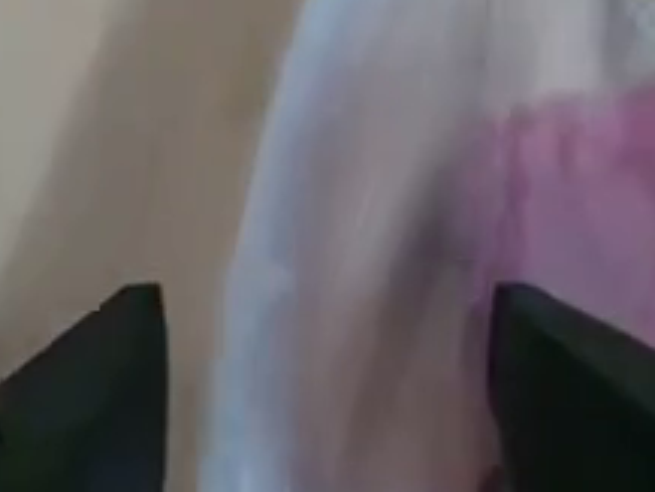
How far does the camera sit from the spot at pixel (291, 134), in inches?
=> ~6.4 inches
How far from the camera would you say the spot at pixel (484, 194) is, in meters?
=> ~0.168 meters
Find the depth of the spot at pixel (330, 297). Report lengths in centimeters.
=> ~15.9 centimeters
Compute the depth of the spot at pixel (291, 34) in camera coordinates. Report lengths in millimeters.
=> ~165 millimeters
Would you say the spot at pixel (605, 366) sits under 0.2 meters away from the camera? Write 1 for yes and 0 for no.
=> 1
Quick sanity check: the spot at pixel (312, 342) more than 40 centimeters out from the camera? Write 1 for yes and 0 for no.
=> 0
